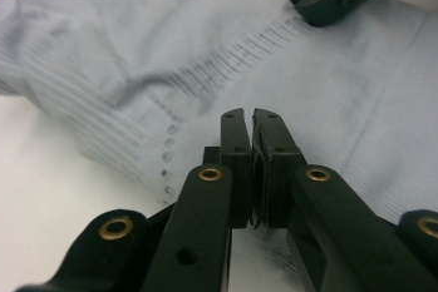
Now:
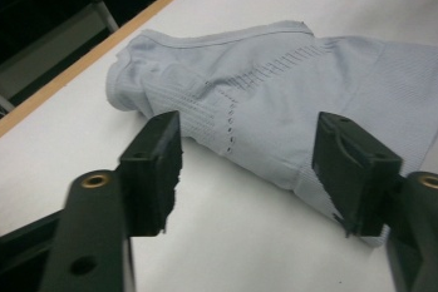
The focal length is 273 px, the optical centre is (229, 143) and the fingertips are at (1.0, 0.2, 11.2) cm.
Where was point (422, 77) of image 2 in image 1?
out of view
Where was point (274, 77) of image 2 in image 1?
[245, 71]
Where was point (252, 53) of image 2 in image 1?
[213, 24]
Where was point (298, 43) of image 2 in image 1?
[284, 10]
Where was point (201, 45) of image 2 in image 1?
out of view
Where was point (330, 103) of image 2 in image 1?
[338, 121]
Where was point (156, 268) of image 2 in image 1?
out of view
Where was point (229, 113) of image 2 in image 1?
[165, 143]
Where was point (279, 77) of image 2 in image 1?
[253, 71]
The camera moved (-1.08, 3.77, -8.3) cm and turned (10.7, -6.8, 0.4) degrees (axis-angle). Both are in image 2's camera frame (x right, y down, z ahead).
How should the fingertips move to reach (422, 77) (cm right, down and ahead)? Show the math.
Same point in image 1: out of view, so can't triangulate
Depth ≈ 19.5 cm
Right of the camera = (x − centre x) × depth ÷ focal length = (422 − 229) × 19.5 ÷ 273 = 13.8 cm
Down from the camera = (y − centre y) × depth ÷ focal length = (77 − 143) × 19.5 ÷ 273 = -4.7 cm
From the fingertips = (right, down, depth) − fingertips = (13.8, -4.7, 19.5) − (1.0, 0.2, 11.2) = (12.8, -4.9, 8.3) cm
Between the fingers? no
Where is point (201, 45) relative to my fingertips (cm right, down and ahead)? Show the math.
Same point in image 1: out of view, so can't triangulate
Depth ≈ 27.9 cm
Right of the camera = (x − centre x) × depth ÷ focal length = (201 − 229) × 27.9 ÷ 273 = -2.9 cm
Down from the camera = (y − centre y) × depth ÷ focal length = (45 − 143) × 27.9 ÷ 273 = -10.0 cm
From the fingertips = (right, down, depth) − fingertips = (-2.9, -10.0, 27.9) − (1.0, 0.2, 11.2) = (-3.9, -10.2, 16.7) cm
Between the fingers? no
